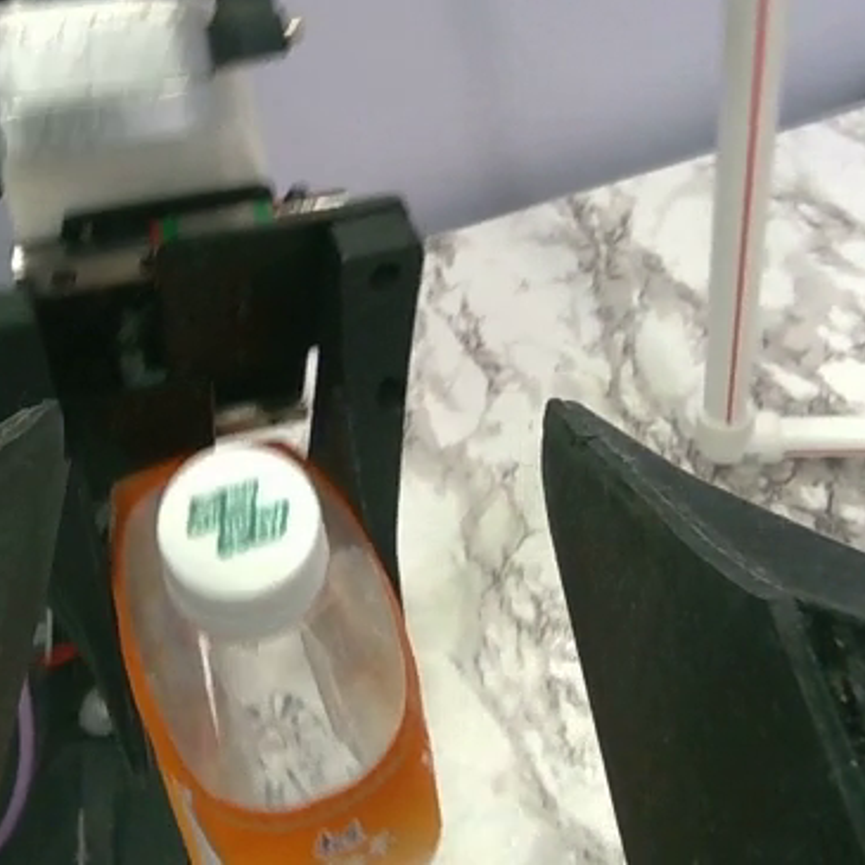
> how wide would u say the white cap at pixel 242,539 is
2.9 centimetres
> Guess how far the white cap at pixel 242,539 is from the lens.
16.3 centimetres
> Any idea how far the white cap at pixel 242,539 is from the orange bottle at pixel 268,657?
3.7 centimetres
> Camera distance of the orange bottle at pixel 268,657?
18.5 centimetres
